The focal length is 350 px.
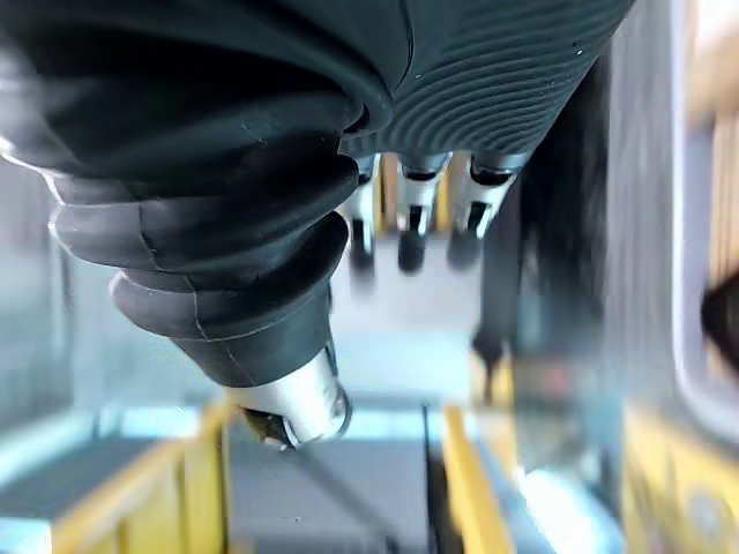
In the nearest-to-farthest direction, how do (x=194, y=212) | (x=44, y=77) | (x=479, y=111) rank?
(x=44, y=77) < (x=194, y=212) < (x=479, y=111)

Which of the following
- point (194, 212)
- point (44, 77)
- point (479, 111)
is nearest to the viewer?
point (44, 77)

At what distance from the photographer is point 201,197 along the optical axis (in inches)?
2.60

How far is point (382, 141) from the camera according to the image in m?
0.10

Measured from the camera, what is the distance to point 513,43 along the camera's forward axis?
6.6 cm

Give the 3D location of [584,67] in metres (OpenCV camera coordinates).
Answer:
(0.051, -0.051, 0.079)

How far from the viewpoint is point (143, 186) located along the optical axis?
0.06m

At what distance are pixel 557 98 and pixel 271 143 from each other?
7.7cm

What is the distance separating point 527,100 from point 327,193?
5.6 centimetres

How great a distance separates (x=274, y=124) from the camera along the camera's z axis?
0.200 ft

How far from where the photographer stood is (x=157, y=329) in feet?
0.31

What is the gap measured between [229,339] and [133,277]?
0.03 m

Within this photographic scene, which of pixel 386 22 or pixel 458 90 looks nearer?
pixel 386 22

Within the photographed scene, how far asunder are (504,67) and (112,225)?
84 millimetres

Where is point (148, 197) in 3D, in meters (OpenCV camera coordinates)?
(-0.040, -0.018, 0.067)

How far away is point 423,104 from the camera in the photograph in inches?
3.27

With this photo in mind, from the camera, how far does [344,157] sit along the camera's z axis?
82mm

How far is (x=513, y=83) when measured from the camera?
7.8cm

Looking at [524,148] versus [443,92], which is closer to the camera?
[443,92]

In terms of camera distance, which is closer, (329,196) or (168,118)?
(168,118)

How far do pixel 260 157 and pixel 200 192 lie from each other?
0.043 feet

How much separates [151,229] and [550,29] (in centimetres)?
8.5

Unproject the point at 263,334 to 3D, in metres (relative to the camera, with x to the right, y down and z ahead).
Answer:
(-0.029, 0.013, 0.105)
